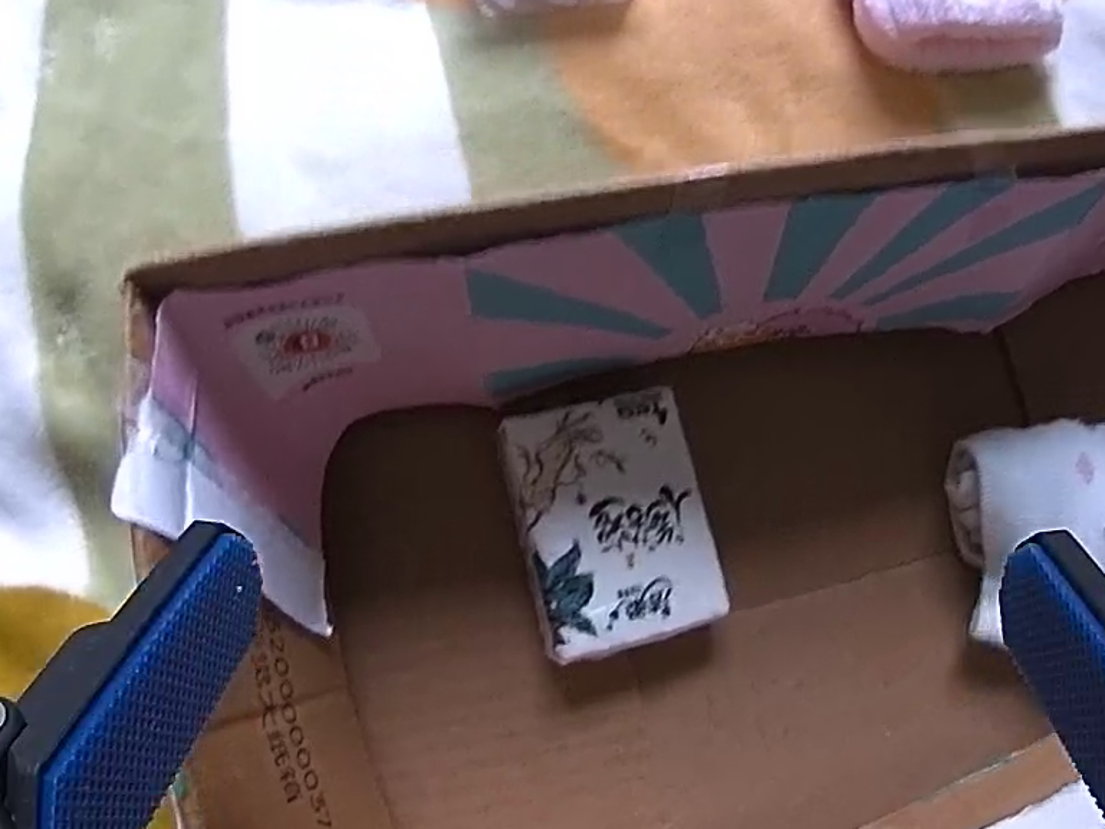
Input: Of the rolled white flowered sock at (x=1064, y=503) or the white printed tissue pack, which would a left-moving sweep hit last?
A. the rolled white flowered sock B. the white printed tissue pack
Output: B. the white printed tissue pack
Input: Which way would a fan aimed from the rolled white flowered sock at (x=1064, y=503) at the white printed tissue pack push the air, right or left as seen by the camera?
A. left B. right
Output: A. left
